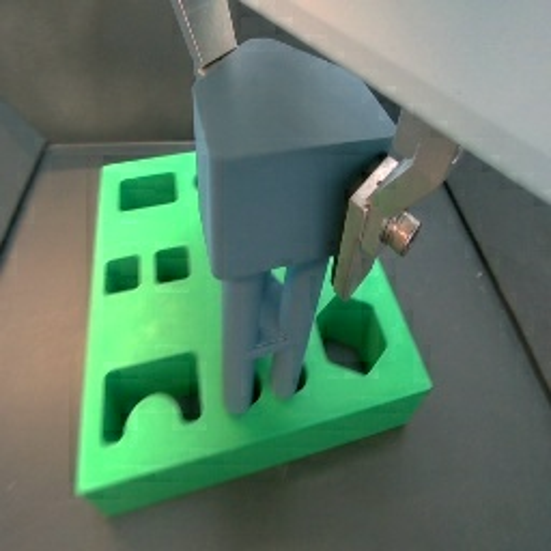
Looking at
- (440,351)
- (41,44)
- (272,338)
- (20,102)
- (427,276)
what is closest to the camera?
(272,338)

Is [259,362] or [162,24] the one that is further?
[162,24]

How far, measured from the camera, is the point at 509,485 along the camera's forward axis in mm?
247

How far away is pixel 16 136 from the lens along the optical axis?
1.266ft

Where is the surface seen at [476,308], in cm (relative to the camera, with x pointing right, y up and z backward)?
(20.3, -2.4, -32.5)

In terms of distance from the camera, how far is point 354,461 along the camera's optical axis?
25.1 centimetres

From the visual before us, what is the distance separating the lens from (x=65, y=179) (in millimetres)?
388

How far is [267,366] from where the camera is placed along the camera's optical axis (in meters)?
0.232

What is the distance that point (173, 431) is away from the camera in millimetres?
207

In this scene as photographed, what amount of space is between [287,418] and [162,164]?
0.223 m

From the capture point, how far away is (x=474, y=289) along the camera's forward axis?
0.337 meters

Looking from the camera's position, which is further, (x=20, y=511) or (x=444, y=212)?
(x=444, y=212)

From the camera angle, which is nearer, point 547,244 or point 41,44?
point 547,244

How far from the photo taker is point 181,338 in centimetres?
23.8

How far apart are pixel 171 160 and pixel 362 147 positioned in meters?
0.260

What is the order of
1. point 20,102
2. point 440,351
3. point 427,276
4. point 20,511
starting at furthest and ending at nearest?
point 20,102
point 427,276
point 440,351
point 20,511

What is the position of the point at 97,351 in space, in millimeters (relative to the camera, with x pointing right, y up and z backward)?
(-118, -40, -230)

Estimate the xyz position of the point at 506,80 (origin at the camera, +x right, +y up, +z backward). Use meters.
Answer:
(0.042, 0.026, -0.058)

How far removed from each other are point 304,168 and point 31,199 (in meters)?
0.379

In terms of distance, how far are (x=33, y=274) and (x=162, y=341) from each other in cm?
17.6

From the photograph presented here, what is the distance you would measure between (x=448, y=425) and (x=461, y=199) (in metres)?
0.214

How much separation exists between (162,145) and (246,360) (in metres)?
0.318

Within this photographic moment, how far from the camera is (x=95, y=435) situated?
20.3 centimetres
